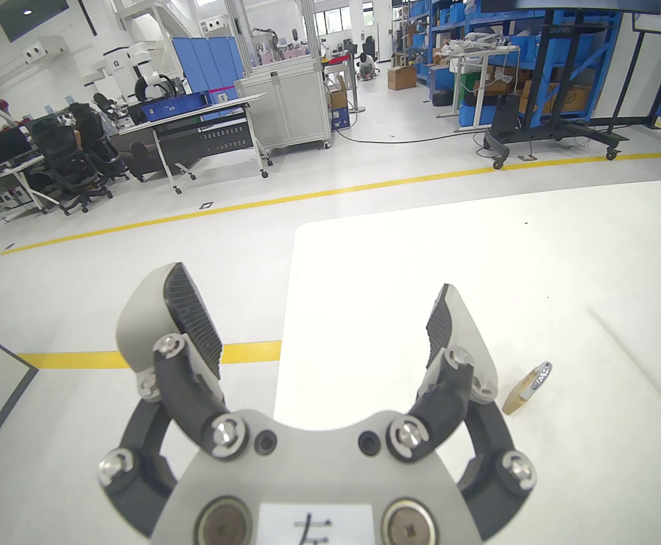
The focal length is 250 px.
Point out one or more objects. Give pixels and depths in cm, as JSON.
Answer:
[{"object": "lock", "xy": [521, 394], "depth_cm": 21.0}, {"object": "black wheeled stand", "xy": [557, 134], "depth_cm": 191.5}, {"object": "grey cabinet", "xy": [289, 103], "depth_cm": 273.4}]

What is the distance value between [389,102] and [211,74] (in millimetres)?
3032

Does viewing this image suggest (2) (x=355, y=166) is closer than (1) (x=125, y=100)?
Yes

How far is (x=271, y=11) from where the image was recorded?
8.247 feet

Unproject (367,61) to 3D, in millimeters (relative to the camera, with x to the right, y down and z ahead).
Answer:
(1141, -5202, 5853)

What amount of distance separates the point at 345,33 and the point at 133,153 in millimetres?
5785

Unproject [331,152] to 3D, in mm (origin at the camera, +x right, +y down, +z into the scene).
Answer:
(118, -1389, 2838)

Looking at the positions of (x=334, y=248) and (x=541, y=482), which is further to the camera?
(x=334, y=248)

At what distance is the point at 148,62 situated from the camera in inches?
112.09

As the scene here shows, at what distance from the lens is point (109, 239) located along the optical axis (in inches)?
89.46

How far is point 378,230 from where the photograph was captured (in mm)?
456

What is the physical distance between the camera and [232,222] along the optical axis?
6.772ft

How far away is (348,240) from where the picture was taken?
451 mm

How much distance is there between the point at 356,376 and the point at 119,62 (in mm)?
4387

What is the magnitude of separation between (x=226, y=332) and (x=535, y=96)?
9.497ft

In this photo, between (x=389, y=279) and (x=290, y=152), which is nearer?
(x=389, y=279)

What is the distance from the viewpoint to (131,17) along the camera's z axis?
4.293 metres

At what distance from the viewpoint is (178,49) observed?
3.964 metres
